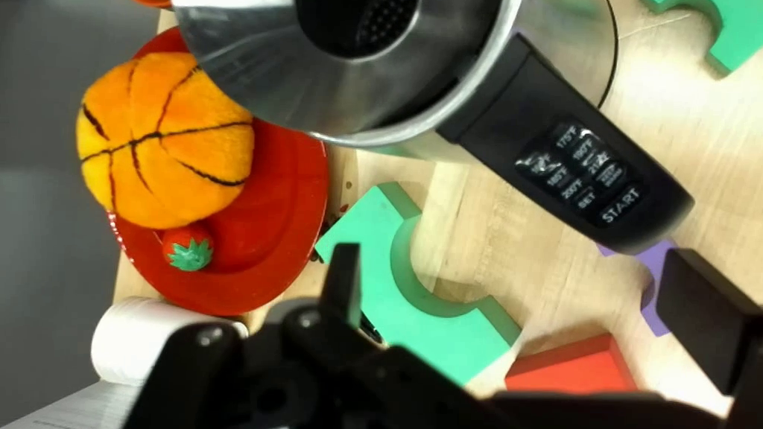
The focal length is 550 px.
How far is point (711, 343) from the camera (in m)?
0.133
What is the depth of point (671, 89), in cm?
35.1
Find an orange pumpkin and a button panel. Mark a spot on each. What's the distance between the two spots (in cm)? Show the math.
Orange pumpkin: pixel (165, 138), depth ≈ 40.0 cm
Button panel: pixel (583, 167), depth ≈ 19.0 cm
Offset across the image ≈ 24.3 cm
Depth offset = 40.0 - 19.0 = 21.0 cm
Total distance = √(offset across the image² + depth offset²) = √(24.3² + 21.0²) = 32.1 cm
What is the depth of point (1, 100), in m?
2.078
